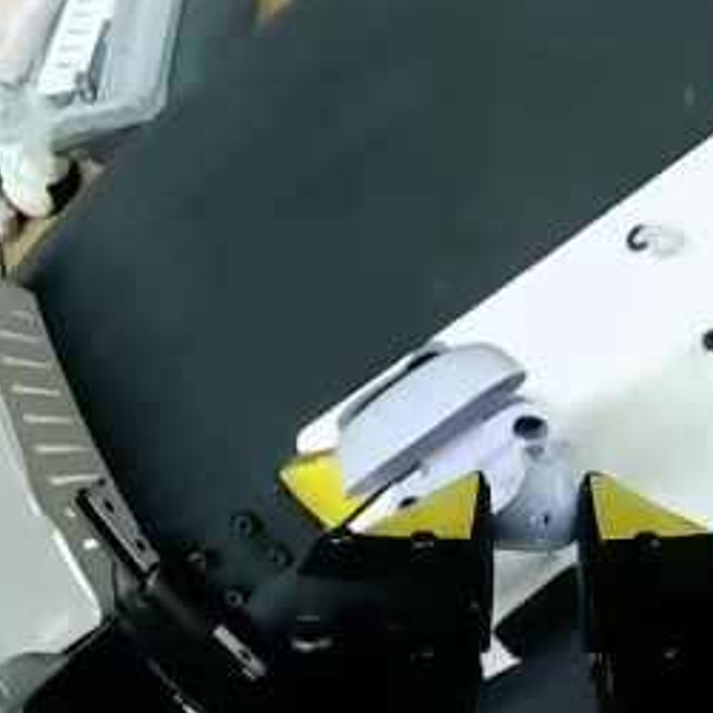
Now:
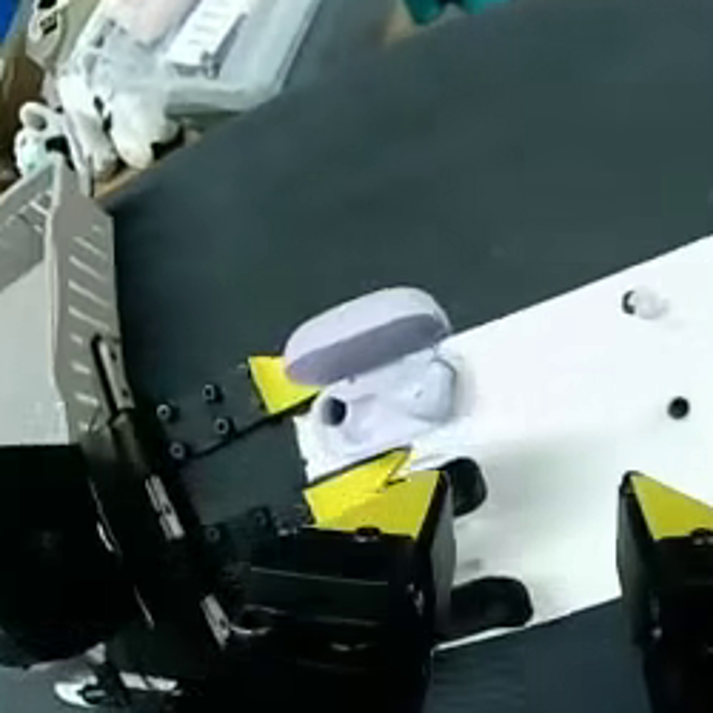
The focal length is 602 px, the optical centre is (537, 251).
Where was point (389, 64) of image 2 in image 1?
[283, 40]
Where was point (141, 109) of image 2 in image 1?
[26, 155]
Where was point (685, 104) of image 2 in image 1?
[631, 8]
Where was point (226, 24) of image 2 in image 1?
[92, 36]
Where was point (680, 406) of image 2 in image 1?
out of view
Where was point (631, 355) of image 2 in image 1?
[652, 293]
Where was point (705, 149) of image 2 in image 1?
[665, 54]
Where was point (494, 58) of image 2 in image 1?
[406, 1]
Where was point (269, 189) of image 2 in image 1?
[193, 212]
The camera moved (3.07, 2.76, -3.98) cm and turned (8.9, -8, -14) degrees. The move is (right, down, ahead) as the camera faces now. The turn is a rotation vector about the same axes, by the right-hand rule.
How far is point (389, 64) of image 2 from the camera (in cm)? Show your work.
Same point in image 1: (283, 40)
Lens distortion: too large to triangulate
Estimated depth ~ 41.2 cm
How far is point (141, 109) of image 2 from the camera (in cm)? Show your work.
Same point in image 1: (26, 155)
Lens distortion: too large to triangulate
Estimated depth ~ 68.0 cm
